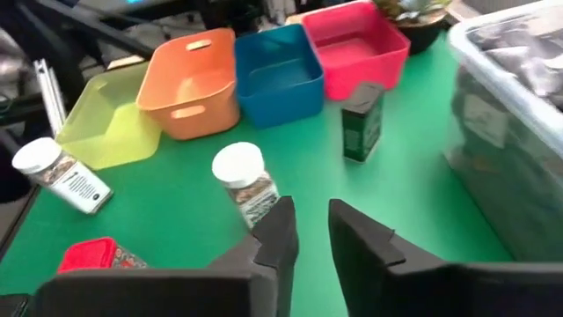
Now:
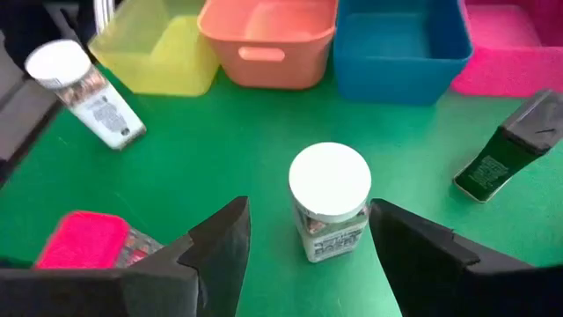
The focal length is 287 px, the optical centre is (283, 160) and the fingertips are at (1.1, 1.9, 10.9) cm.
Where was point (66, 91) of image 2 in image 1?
[44, 172]
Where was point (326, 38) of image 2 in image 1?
[230, 87]
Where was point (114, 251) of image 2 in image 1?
[109, 260]
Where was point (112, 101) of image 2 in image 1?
[82, 174]
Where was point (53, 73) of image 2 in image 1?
[34, 162]
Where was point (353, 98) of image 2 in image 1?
[264, 124]
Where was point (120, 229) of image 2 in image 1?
[110, 247]
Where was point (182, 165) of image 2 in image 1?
[148, 208]
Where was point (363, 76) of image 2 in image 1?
[263, 106]
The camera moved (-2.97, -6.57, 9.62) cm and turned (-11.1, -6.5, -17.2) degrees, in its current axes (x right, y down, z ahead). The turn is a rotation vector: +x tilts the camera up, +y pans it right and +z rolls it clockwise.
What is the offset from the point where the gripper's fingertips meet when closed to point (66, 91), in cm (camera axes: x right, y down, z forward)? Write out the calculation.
In image 1: (44, 172)
Lens distortion: small
Corrected for the turn = (44, 172) rotated by (11.1, 6.5, 17.2) degrees = (102, 55)
Parallax in x = 102 - 66 = 36 px
Pixels from centre = 102 - 283 = -181 px
Depth = (focal length * move right - pixels from centre * move ahead) / parallax = (287 * (-2.97) - (-181) * 9.62) / 36 = (-852.39 - (-1741.22)) / 36 = 888.83 / 36 = 24.7 cm
Right of the camera: about -19.0 cm
Down from the camera: about -6.1 cm
From the fingertips = (right, down, depth) - fingertips = (-19.0, -6.1, 24.7) - (1.1, 1.9, 10.9) = (-20.1, -8.0, 13.8) cm
Is that point where the fingertips would close? no
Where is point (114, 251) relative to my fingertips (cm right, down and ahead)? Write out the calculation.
In image 1: (109, 260)
Lens distortion: small
Corrected for the turn = (109, 260) rotated by (11.1, 6.5, 17.2) degrees = (143, 152)
Parallax in y = 152 - 251 = -99 px
Pixels from centre = 152 - 160 = -8 px
Depth = (focal length * move down - pixels from centre * move ahead) / parallax = (287 * (-6.57) - (-8) * 9.62) / (-99) = (-1885.59 - (-76.96)) / (-99) = -1808.63 / (-99) = 18.3 cm
Right of the camera: about -10.9 cm
Down from the camera: about 5.9 cm
From the fingertips = (right, down, depth) - fingertips = (-10.9, 5.9, 18.3) - (1.1, 1.9, 10.9) = (-12.0, 4.0, 7.4) cm
Is that point where the fingertips would close? no
